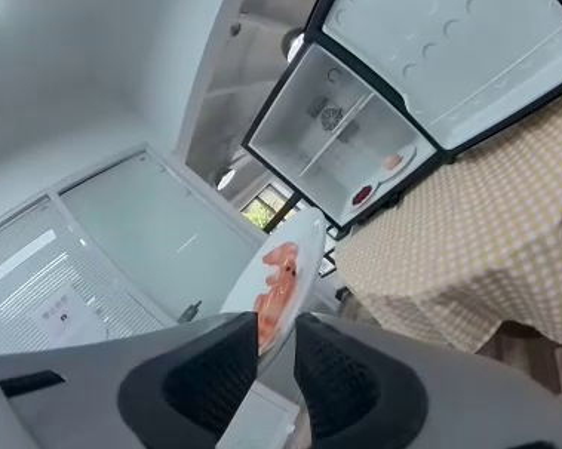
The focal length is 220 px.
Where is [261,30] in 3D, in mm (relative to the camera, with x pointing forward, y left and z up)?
(2891, 302, 3157)

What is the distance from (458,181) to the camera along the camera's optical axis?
405 mm

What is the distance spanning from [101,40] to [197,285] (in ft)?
8.753

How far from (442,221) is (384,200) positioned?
256 mm

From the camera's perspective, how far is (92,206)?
140.7cm

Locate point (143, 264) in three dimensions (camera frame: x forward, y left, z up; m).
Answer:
(1.426, 0.964, -0.296)

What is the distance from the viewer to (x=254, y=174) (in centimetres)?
414.3

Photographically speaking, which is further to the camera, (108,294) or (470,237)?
(108,294)

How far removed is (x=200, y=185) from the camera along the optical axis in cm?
196.6

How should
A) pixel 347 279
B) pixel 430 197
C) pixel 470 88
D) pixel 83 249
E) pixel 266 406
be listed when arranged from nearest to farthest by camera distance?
pixel 470 88
pixel 430 197
pixel 347 279
pixel 83 249
pixel 266 406

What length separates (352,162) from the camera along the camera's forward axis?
80.6cm

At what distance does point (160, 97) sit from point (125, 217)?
3.650 feet

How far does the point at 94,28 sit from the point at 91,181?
5.728 feet

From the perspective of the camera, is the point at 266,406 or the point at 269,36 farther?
the point at 269,36

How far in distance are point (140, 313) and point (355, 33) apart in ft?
5.507

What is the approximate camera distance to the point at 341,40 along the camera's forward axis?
1.243ft

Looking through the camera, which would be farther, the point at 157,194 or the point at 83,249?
the point at 157,194

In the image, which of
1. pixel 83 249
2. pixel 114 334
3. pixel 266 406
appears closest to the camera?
pixel 114 334

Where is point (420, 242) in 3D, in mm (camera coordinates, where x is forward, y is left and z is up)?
(421, -285, -40)

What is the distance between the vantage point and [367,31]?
0.336 m

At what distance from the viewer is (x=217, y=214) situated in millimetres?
1939

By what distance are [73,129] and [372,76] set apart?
8.306 ft

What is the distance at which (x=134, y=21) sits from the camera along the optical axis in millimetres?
1303
